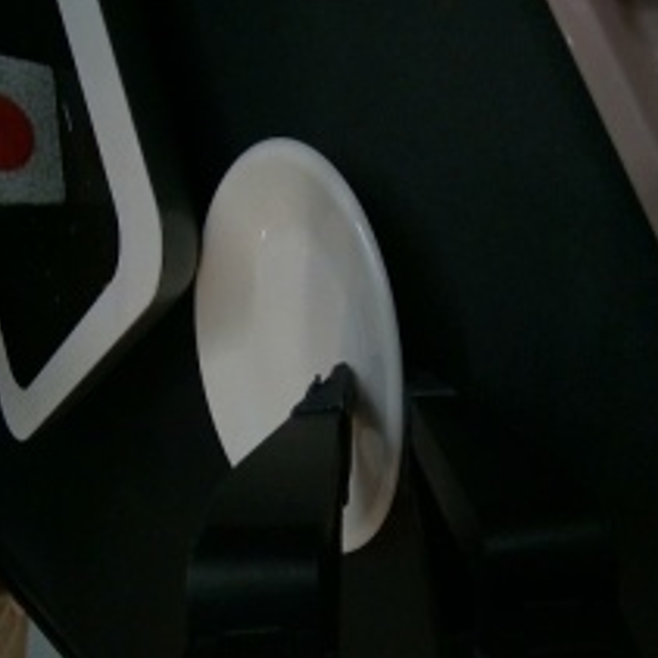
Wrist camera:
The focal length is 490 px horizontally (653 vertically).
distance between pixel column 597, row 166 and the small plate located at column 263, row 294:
103 mm.
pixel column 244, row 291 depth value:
170 mm.
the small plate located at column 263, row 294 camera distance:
166 mm.
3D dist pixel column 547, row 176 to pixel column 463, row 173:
21 mm.
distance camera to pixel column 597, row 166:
107 mm.
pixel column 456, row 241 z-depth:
129 mm.
